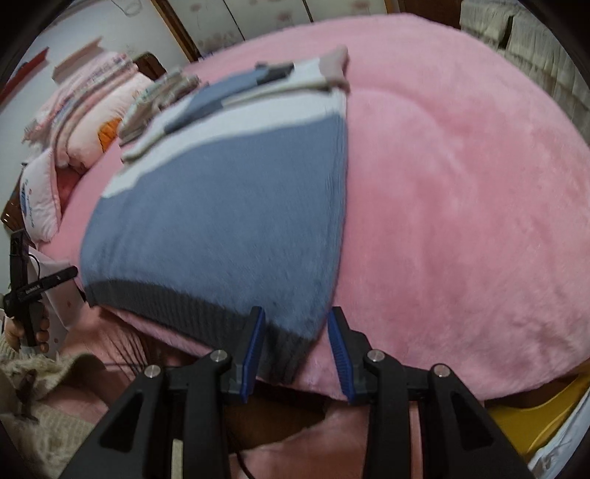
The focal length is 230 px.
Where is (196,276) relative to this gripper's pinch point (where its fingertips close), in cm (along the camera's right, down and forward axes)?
(-6.8, -2.1, 1.2)

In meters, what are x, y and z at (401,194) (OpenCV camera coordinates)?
(0.062, -0.035, 0.120)

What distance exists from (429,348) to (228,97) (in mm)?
352

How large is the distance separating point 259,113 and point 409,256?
20.5 centimetres

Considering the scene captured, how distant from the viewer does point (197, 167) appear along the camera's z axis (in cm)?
19.0

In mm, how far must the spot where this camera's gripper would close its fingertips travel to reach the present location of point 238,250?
55

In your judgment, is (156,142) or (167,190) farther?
(156,142)

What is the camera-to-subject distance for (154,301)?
0.156m

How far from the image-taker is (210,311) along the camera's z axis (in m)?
0.134

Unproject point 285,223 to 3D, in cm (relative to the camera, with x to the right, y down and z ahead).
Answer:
(-0.6, -1.9, 13.3)

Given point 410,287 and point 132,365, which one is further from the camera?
point 132,365

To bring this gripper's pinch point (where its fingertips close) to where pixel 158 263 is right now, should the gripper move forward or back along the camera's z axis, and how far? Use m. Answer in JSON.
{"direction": "forward", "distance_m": 0.028}

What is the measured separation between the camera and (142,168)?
0.271 m

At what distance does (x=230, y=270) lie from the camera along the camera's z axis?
0.443 ft

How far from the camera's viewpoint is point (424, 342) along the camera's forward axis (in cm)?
9.2

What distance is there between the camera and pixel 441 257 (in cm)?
10.0

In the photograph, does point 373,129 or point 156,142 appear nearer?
point 373,129

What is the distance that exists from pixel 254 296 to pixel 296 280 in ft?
0.085

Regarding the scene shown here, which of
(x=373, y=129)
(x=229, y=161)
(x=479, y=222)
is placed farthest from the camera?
(x=229, y=161)

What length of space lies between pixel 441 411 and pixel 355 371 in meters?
0.034

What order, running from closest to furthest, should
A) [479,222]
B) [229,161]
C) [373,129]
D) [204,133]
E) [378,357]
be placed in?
[378,357], [479,222], [373,129], [229,161], [204,133]

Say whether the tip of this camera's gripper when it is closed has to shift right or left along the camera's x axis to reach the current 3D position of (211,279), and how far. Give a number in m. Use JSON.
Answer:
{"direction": "left", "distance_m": 0.055}

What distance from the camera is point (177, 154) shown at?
0.229 m

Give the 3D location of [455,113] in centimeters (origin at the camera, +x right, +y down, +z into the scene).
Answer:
(14.6, -12.9, 13.6)

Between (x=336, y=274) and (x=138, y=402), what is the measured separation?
0.108 metres

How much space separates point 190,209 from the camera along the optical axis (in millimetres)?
167

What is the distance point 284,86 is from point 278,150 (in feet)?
0.433
